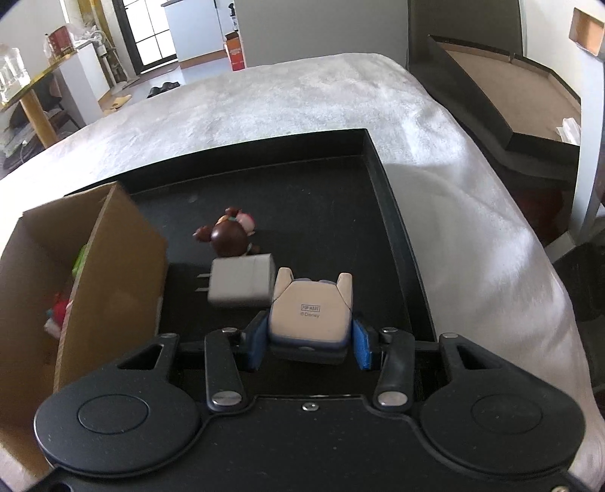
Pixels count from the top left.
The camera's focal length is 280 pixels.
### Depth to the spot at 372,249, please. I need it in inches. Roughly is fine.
~8 in

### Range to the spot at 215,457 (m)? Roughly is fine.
~0.04 m

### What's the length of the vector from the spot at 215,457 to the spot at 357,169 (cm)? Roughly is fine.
~26 cm

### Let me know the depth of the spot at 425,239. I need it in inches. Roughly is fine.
~8 in

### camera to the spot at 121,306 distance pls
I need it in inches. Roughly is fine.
~5 in

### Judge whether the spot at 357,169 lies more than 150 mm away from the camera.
yes

